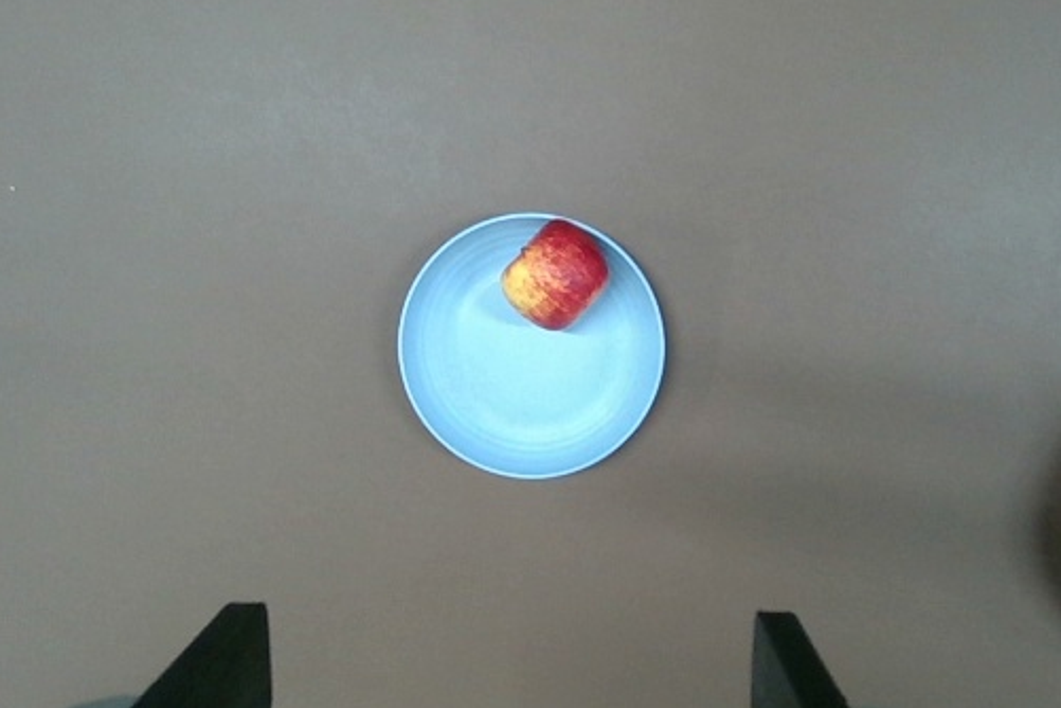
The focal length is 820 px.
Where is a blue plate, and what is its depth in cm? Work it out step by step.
Pixel: (515, 403)
Opposite edges: (399, 345), (666, 345)
Span in pixels = 666 − 399 = 267 px
Real span ≈ 20.0 cm
Depth = focal length × real span / span in pixels = 820 × 20.0 / 267 = 61.4 cm
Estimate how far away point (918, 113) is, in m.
0.601
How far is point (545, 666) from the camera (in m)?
0.672
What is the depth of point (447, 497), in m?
0.657
